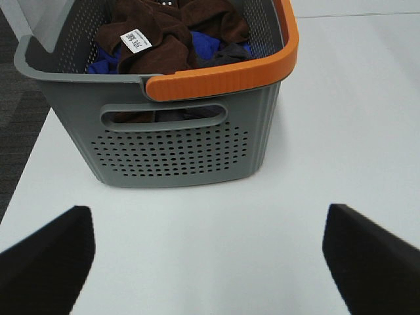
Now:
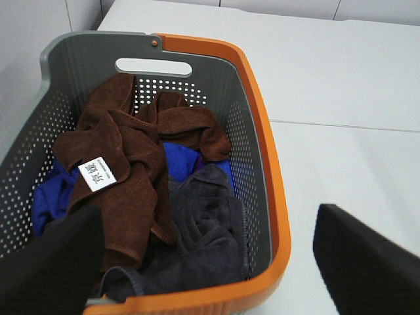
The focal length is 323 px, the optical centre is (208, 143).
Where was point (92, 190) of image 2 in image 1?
[134, 52]
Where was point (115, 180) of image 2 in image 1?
[151, 45]
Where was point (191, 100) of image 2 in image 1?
out of view
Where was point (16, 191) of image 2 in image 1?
[74, 64]
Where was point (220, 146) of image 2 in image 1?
[239, 29]
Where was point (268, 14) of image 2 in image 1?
out of view
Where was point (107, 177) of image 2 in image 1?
[145, 43]
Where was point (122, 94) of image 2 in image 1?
out of view
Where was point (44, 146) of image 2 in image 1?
[88, 37]
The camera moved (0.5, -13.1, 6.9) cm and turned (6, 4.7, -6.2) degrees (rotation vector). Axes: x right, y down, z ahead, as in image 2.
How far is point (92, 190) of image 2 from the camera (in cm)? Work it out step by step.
In image 1: (134, 52)
Lens distortion: small
With the camera's turn undone = (134, 52) rotated by (-6, -4.7, 6.2) degrees = (116, 77)
Disparity in y = 77 - 190 = -113 px
Pixels from centre = 77 - 143 = -66 px
Depth = (focal length × move down - pixels from centre × move ahead) / disparity = (323 × (-13.1) - (-66) × 6.9) / (-113) = (-4231.3 - (-455.4)) / (-113) = -3775.9 / (-113) = 33.4 cm
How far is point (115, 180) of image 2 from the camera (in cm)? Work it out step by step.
In image 1: (151, 45)
Lens distortion: small
With the camera's turn undone = (151, 45) rotated by (-6, -4.7, 6.2) degrees = (134, 73)
Disparity in y = 73 - 180 = -107 px
Pixels from centre = 73 - 143 = -70 px
Depth = (focal length × move down - pixels from centre × move ahead) / disparity = (323 × (-13.1) - (-70) × 6.9) / (-107) = (-4231.3 - (-483)) / (-107) = -3748.3 / (-107) = 35.0 cm
